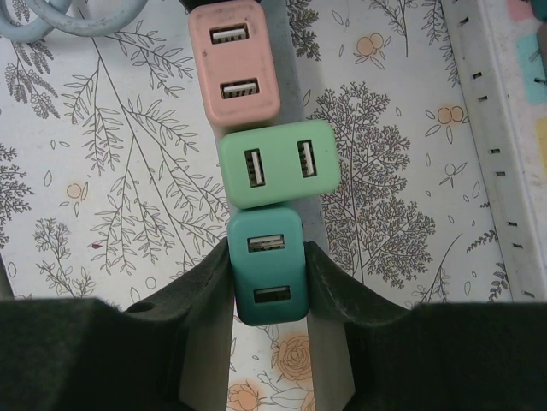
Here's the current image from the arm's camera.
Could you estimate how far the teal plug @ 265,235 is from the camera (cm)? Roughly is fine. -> Approx. 12 centimeters
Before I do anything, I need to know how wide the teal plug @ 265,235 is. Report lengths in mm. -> Approx. 25 millimeters
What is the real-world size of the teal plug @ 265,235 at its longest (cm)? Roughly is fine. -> Approx. 4 centimeters
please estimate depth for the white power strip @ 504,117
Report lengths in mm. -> Approx. 171 millimeters
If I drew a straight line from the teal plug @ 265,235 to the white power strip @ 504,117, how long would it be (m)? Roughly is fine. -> Approx. 0.14 meters
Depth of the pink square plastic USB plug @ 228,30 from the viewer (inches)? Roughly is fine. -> Approx. 4 inches
